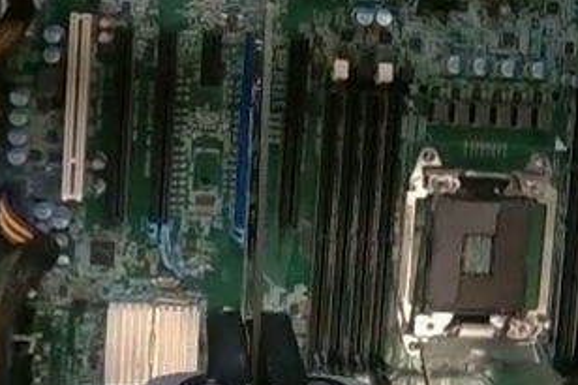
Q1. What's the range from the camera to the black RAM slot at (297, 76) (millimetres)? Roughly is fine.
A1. 350

